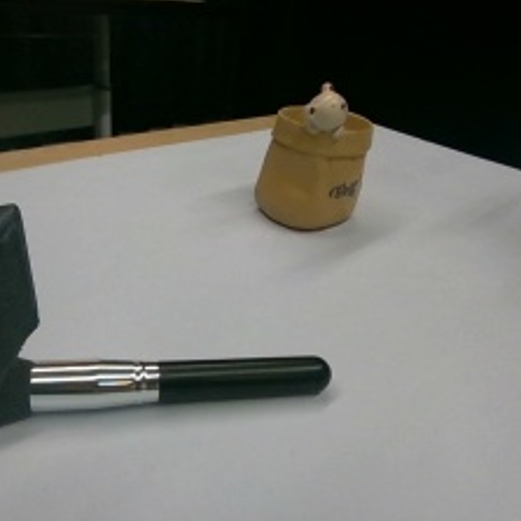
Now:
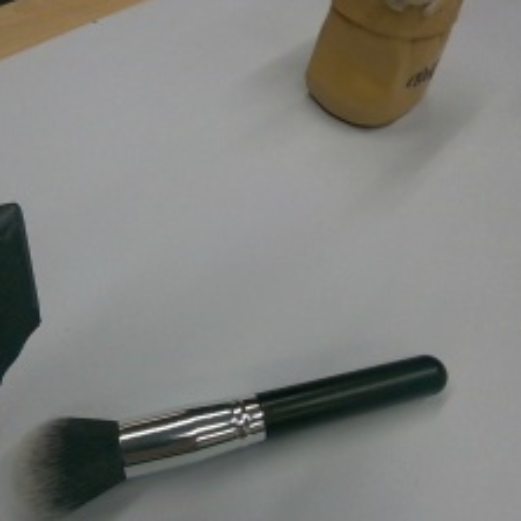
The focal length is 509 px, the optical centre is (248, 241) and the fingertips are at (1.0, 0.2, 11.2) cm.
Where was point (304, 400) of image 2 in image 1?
[198, 371]
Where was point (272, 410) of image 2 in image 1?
[168, 373]
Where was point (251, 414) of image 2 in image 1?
[149, 374]
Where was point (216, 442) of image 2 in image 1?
[114, 389]
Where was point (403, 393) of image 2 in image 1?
[287, 379]
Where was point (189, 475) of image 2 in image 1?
[88, 424]
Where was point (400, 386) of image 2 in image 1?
[286, 375]
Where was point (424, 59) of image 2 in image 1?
[341, 176]
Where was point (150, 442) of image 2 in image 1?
[58, 378]
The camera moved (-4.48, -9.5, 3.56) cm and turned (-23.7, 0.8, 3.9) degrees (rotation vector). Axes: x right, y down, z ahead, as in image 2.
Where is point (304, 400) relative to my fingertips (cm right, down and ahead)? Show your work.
Same point in image 1: (198, 371)
Lens distortion: small
Corrected for the turn = (198, 371) rotated by (23.7, -0.8, -3.9) degrees = (193, 160)
Parallax in y = 160 - 400 = -240 px
Pixels from centre = 160 - 241 = -81 px
Depth = (focal length × move down - pixels from centre × move ahead) / parallax = (509 × (-9.5) - (-81) × 3.56) / (-240) = (-4835.5 - (-288.36)) / (-240) = -4547.14 / (-240) = 18.9 cm
Right of the camera = (x - centre x) × depth / focal length = (304 - 248) × 18.9 / 509 = 2.1 cm
Down from the camera = (y - centre y) × depth / focal length = (400 - 241) × 18.9 / 509 = 5.9 cm
From the fingertips = (right, down, depth) - fingertips = (2.1, 5.9, 18.9) - (1.0, 0.2, 11.2) = (1.1, 5.7, 7.7) cm
If I closed now, would that point be between the fingertips? no
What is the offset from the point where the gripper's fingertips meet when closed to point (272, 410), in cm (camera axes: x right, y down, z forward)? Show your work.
Same point in image 1: (168, 373)
Lens distortion: small
Corrected for the turn = (168, 373) rotated by (23.7, -0.8, -3.9) degrees = (164, 164)
Parallax in y = 164 - 410 = -246 px
Pixels from centre = 164 - 241 = -77 px
Depth = (focal length × move down - pixels from centre × move ahead) / parallax = (509 × (-9.5) - (-77) × 3.56) / (-246) = (-4835.5 - (-274.12)) / (-246) = -4561.38 / (-246) = 18.5 cm
Right of the camera = (x - centre x) × depth / focal length = (272 - 248) × 18.5 / 509 = 0.9 cm
Down from the camera = (y - centre y) × depth / focal length = (410 - 241) × 18.5 / 509 = 6.1 cm
From the fingertips = (right, down, depth) - fingertips = (0.9, 6.1, 18.5) - (1.0, 0.2, 11.2) = (-0.1, 5.9, 7.3) cm
If I closed now, would that point be between the fingertips? no
